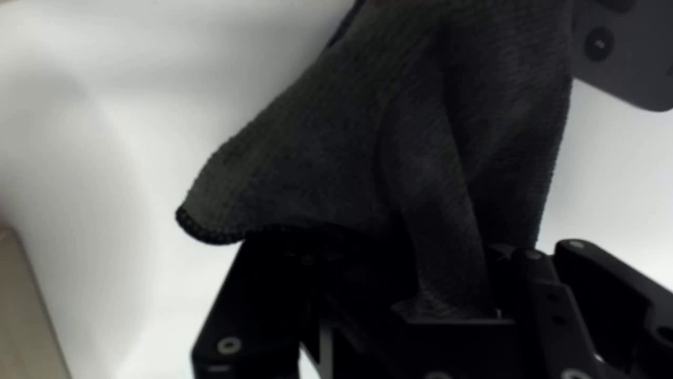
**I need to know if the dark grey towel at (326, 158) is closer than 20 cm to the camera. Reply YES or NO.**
YES

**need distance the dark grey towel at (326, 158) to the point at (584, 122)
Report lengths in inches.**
4.8 in or so.

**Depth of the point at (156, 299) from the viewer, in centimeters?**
I'd estimate 16.3 cm.

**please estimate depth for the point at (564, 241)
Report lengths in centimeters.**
Estimated at 13.5 cm.

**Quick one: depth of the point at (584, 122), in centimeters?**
Close to 16.5 cm.

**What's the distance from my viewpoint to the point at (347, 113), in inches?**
Around 4.4 in.

